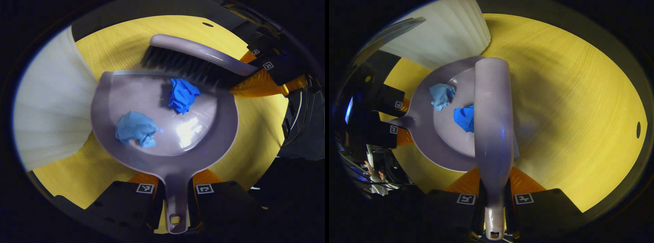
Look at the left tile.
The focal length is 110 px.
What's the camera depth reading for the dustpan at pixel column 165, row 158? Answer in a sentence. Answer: It's about 13.6 centimetres away.
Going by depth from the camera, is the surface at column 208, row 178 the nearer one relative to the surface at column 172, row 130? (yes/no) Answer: yes
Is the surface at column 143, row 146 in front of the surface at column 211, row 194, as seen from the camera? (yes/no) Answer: no
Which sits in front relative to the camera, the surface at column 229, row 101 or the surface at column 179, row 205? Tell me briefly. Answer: Going with the surface at column 179, row 205.
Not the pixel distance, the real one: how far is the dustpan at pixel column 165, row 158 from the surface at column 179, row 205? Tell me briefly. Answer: About 7.2 centimetres, straight-line.
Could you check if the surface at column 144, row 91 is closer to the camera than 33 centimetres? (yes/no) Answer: yes
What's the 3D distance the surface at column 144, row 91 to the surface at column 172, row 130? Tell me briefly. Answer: About 7.3 centimetres apart.
